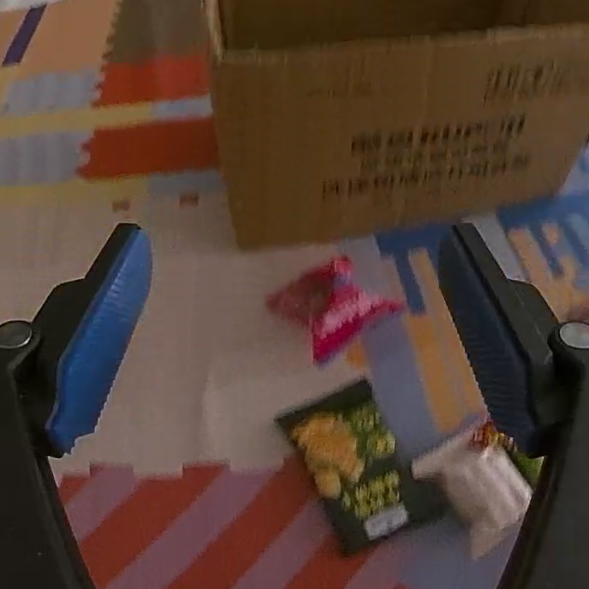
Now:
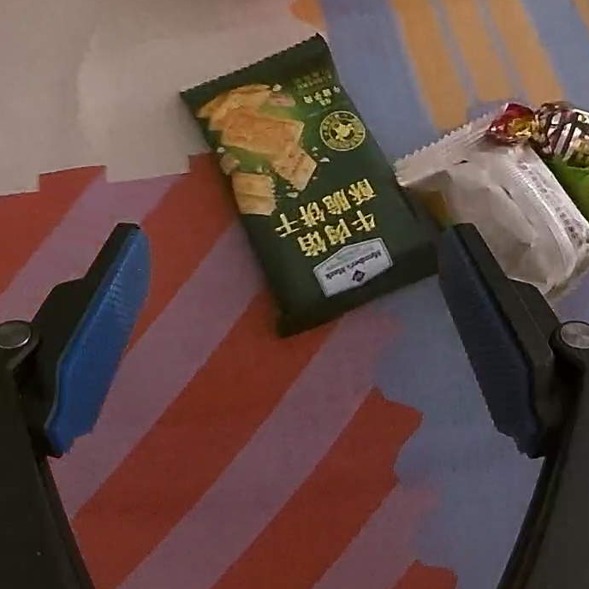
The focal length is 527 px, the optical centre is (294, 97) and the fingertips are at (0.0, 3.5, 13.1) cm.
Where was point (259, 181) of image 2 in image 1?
[330, 476]
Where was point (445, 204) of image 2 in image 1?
[442, 487]
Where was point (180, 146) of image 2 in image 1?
[277, 452]
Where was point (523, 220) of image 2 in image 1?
[487, 497]
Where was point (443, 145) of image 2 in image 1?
[443, 449]
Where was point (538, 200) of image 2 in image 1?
[498, 485]
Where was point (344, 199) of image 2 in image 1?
[381, 484]
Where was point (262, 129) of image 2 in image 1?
[332, 444]
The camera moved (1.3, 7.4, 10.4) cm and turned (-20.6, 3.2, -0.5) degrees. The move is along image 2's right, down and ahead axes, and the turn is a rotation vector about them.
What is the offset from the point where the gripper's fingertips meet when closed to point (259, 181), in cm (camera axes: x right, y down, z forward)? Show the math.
Same point in image 1: (330, 476)
Lens distortion: too large to triangulate
Estimated depth ~ 15.1 cm
Right of the camera = (x - centre x) * depth / focal length = (259 - 294) * 15.1 / 527 = -1.0 cm
Down from the camera = (y - centre y) * depth / focal length = (181 - 97) * 15.1 / 527 = 2.4 cm
Offset = (right, down, depth) - fingertips = (-1.0, 2.4, 15.1) - (0.0, 3.5, 13.1) = (-1.0, -1.1, 2.0) cm
Between the fingers? no
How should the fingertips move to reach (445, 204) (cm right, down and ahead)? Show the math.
Same point in image 1: (442, 487)
Lens distortion: too large to triangulate
Estimated depth ~ 14.3 cm
Right of the camera ~ 4.3 cm
Down from the camera ~ 3.0 cm
Offset = (right, down, depth) - fingertips = (4.3, 3.0, 14.3) - (0.0, 3.5, 13.1) = (4.3, -0.5, 1.2) cm
Between the fingers? maybe
